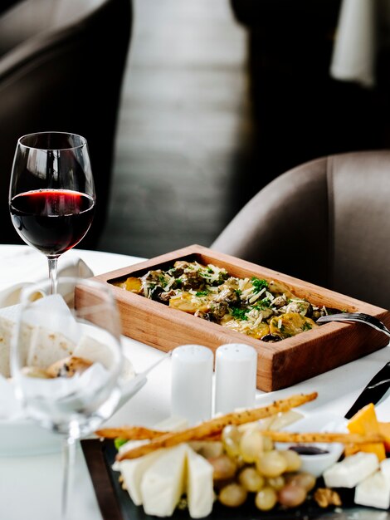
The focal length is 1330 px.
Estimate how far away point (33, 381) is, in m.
0.944
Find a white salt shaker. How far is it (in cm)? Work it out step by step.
Location: (192, 382)
Endpoints: (192, 345), (192, 424)
Apparent size = 424 - 345 = 79 px
Physical size: about 6.9 cm
Depth = focal length * physical size / apparent size = 1330 * 6.9 / 79 = 116.2 cm
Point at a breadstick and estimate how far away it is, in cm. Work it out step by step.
Location: (216, 425)
Endpoints: (117, 457), (316, 394)
Apparent size = sqrt((316 - 117)^2 + (457 - 394)^2) = 209 px
Physical size: about 16.4 cm
Depth = focal length * physical size / apparent size = 1330 * 16.4 / 209 = 104.4 cm
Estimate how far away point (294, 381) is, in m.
1.282
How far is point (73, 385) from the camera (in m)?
0.952
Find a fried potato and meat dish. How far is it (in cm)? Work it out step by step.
Location: (229, 300)
Endpoints: (114, 283), (335, 311)
Apparent size = sqrt((335 - 114)^2 + (311 - 283)^2) = 223 px
Physical size: about 23.3 cm
Depth = focal length * physical size / apparent size = 1330 * 23.3 / 223 = 139.0 cm
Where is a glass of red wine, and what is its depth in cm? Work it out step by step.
Location: (52, 193)
Endpoints: (51, 132), (52, 293)
Apparent size = sqrt((52 - 51)^2 + (293 - 132)^2) = 161 px
Physical size: about 16.0 cm
Depth = focal length * physical size / apparent size = 1330 * 16.0 / 161 = 132.2 cm
